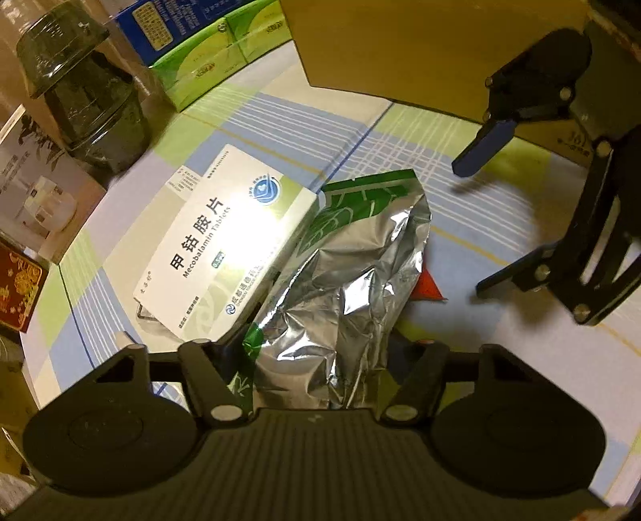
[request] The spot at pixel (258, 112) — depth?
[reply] Around 13 inches.
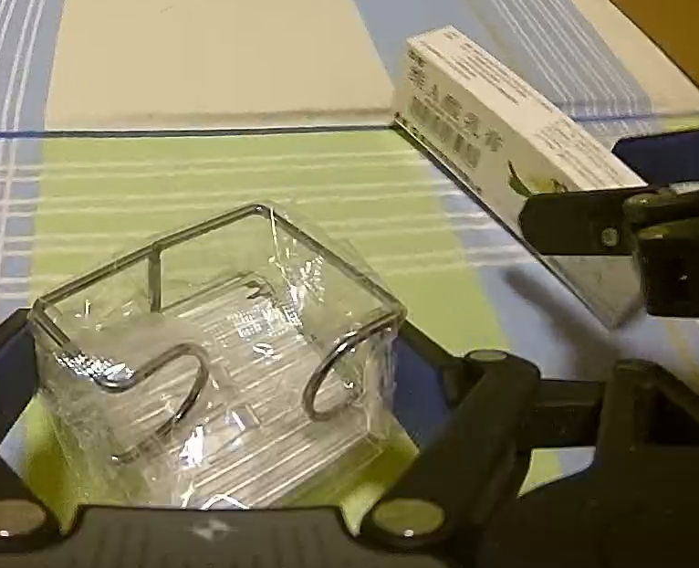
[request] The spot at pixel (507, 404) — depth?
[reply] Around 4 inches.
